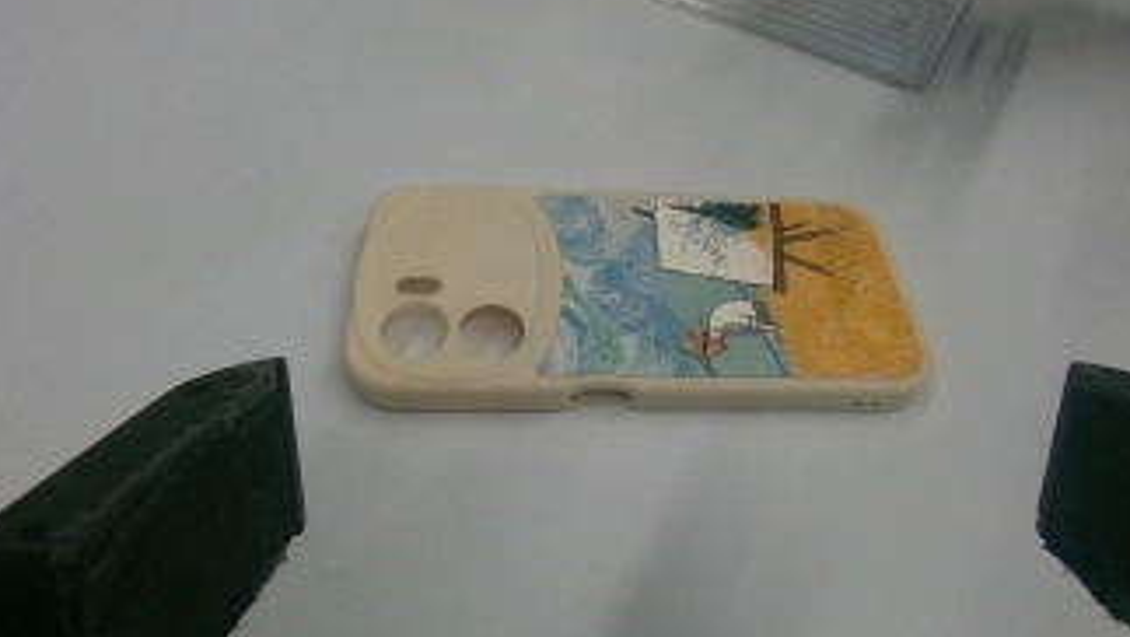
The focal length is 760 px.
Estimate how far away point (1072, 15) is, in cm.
39.6
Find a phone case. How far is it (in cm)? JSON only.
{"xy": [547, 299], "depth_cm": 22.9}
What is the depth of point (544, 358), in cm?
21.7
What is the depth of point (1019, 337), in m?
0.25
